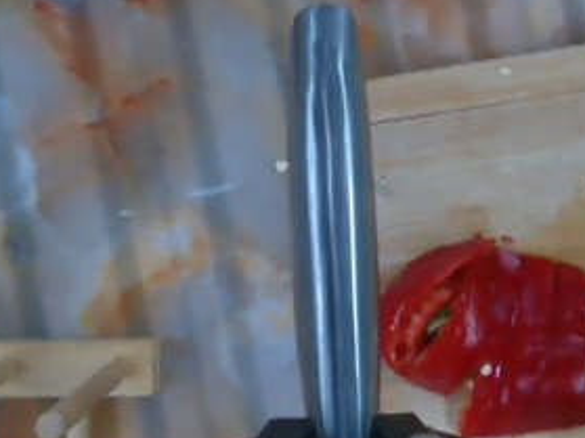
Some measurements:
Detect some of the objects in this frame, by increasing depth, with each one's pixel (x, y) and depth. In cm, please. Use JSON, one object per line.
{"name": "sliced red pepper", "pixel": [439, 279], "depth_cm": 35.1}
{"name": "sliced red pepper", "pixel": [504, 401], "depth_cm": 36.0}

